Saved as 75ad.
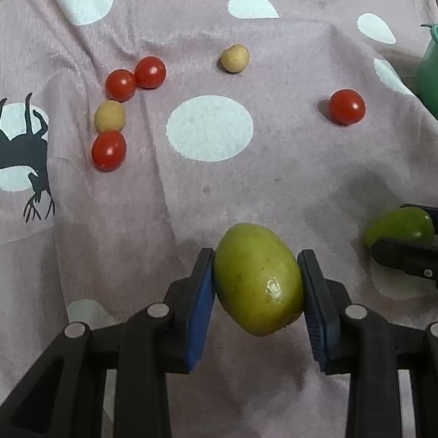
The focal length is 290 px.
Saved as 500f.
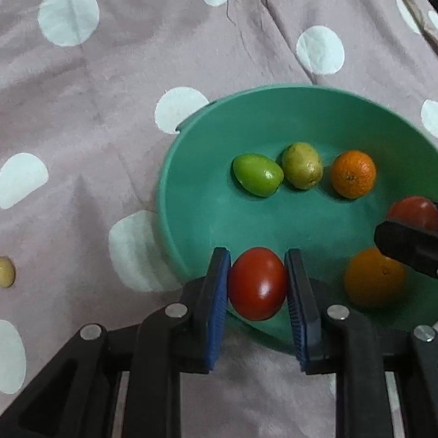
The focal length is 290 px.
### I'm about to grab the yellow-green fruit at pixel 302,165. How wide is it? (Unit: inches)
about 1.4 inches

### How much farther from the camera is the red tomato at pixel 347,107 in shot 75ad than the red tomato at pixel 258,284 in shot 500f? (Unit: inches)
4.7 inches

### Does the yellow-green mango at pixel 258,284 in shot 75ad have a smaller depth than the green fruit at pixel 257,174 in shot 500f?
yes

